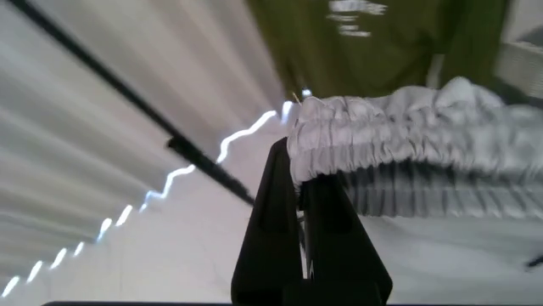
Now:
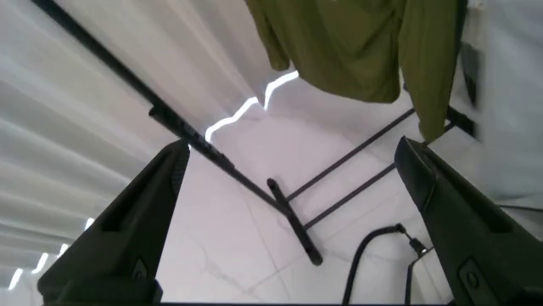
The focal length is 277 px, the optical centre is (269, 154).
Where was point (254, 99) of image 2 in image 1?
[272, 113]
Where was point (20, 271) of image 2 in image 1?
[40, 264]
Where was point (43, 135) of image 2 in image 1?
[66, 140]
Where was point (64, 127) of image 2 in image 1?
[85, 133]
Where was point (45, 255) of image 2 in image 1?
[63, 251]
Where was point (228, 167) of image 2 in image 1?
[242, 194]
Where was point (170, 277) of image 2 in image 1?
[179, 287]
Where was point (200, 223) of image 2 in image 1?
[211, 234]
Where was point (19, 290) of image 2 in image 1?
[36, 282]
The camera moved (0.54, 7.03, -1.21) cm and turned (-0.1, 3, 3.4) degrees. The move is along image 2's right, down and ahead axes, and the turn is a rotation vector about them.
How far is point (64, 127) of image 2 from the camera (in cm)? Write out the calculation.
Match in image 1: (85, 133)
Lens distortion: small
Corrected for the turn = (85, 133) rotated by (0.1, -3, -3.4) degrees = (62, 144)
Parallax in y = 144 - 127 = 17 px
Pixels from centre = 144 - 154 = -10 px
Depth = (focal length * move down - pixels from centre * move ahead) / parallax = (277 * 7.03 - (-10) * (-1.21)) / 17 = (1947.31 - 12.1) / 17 = 1935.21 / 17 = 113.8 cm
